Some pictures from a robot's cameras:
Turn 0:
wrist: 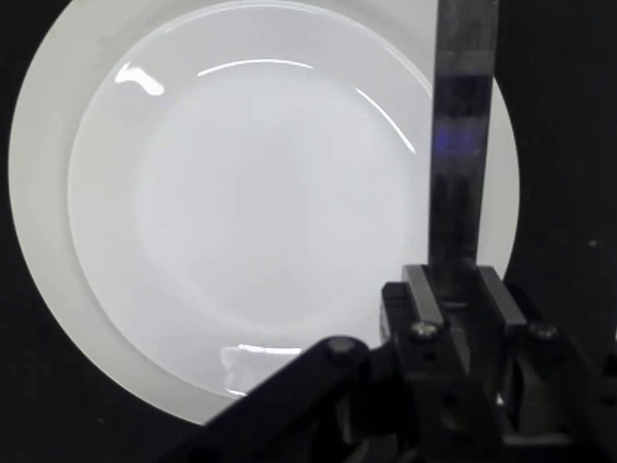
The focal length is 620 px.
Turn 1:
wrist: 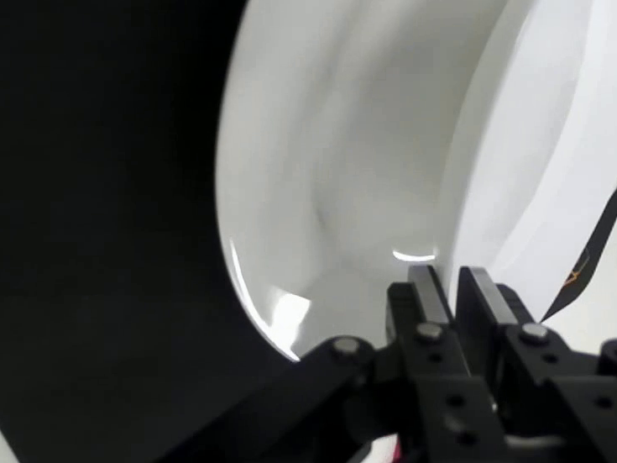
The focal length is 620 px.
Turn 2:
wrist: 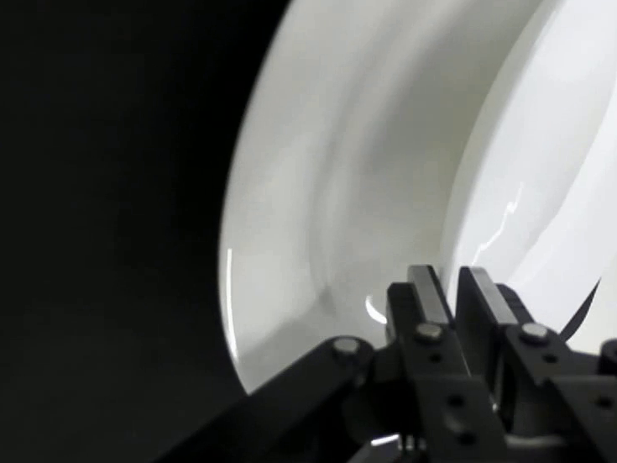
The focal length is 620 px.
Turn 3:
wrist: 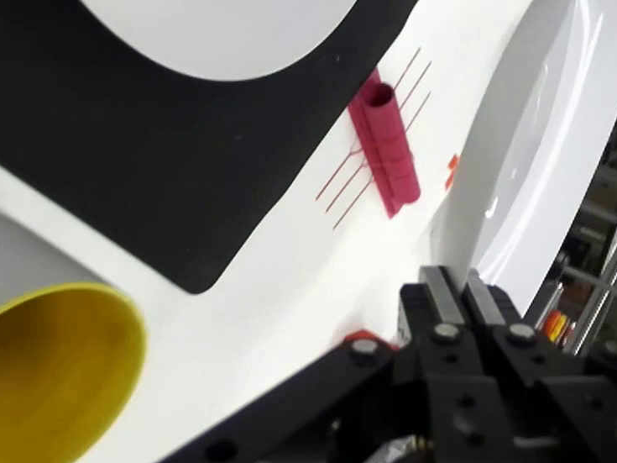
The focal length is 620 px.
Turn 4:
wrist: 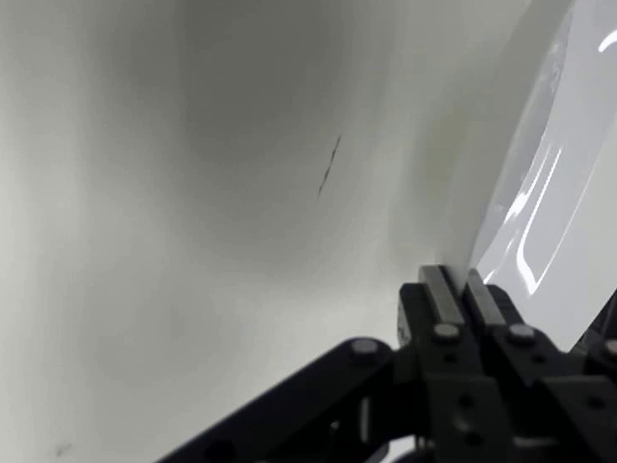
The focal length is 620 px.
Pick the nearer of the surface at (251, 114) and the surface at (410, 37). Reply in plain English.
The surface at (251, 114).
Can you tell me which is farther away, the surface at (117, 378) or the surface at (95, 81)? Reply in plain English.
The surface at (117, 378), it's more distant.
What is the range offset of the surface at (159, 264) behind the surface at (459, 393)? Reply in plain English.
Looks like 2.9 inches.
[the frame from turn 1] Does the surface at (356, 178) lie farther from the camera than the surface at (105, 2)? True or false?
True.
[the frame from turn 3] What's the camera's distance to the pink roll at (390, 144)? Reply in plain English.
Roughly 20.0 inches from the viewpoint.
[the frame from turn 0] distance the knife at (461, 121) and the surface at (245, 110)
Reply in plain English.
approx 6.1 inches
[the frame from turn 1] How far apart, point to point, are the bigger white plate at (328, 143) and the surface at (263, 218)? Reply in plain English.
Around 1.2 inches.
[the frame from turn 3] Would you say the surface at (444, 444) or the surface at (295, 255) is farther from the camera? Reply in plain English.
The surface at (295, 255) is the farther one.
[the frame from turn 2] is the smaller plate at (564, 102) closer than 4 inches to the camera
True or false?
False.
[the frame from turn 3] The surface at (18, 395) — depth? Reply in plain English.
Its depth is about 9.8 inches.
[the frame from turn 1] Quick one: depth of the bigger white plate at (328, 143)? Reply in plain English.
Somewhere near 7.4 inches.
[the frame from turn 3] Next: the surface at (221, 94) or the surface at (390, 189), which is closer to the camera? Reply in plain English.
It looks like the surface at (221, 94) is nearer.
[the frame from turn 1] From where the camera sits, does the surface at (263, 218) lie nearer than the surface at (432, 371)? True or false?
False.
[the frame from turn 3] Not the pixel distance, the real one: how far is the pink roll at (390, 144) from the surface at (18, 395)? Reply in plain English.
It comes to 13.6 inches.
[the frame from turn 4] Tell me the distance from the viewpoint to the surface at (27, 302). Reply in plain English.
5.9 inches or so.
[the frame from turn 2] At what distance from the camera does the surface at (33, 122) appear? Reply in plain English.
The camera is 5.2 inches from the surface at (33, 122).
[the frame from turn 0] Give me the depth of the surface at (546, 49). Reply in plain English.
I'd estimate 10.6 inches.
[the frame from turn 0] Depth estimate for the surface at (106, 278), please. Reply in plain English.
Maybe 12.3 inches.
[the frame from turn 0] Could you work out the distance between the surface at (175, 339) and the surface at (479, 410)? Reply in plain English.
9.5 inches or so.
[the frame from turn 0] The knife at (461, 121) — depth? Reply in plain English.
Close to 5.9 inches.
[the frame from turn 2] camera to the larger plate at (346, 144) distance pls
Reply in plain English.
The camera is 6.5 inches from the larger plate at (346, 144).
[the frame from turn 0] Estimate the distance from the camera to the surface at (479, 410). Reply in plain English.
About 3.8 inches.
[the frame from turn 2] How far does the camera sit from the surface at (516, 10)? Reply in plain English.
Roughly 6.8 inches.
